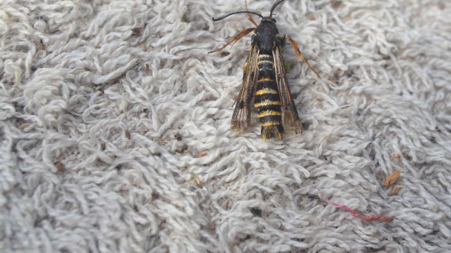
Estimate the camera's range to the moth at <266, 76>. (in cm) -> around 6.8 centimeters
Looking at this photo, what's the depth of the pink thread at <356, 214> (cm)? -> around 6.3 centimeters
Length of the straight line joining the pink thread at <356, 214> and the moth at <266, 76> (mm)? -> around 22 millimeters
